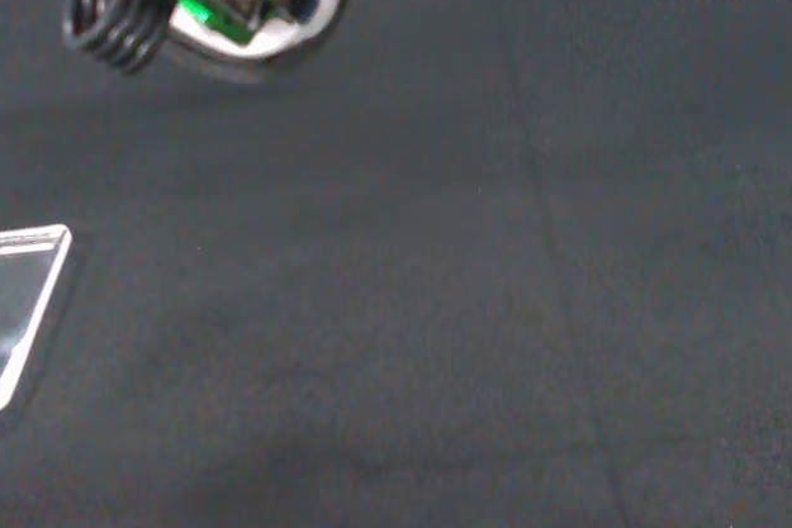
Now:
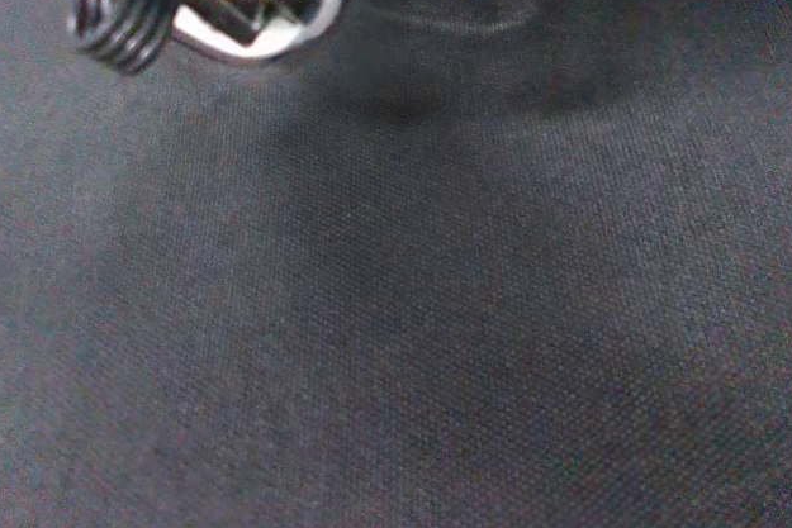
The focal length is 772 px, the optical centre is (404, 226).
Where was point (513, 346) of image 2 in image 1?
out of view
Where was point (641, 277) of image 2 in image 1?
out of view
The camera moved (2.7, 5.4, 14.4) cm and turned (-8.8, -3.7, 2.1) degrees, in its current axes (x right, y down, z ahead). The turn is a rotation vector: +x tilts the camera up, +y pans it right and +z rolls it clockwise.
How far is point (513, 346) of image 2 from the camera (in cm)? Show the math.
Same point in image 1: out of view, so can't triangulate
Estimated depth ≈ 9.6 cm
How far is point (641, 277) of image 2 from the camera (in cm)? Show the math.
Same point in image 1: out of view, so can't triangulate
Estimated depth ≈ 9.8 cm
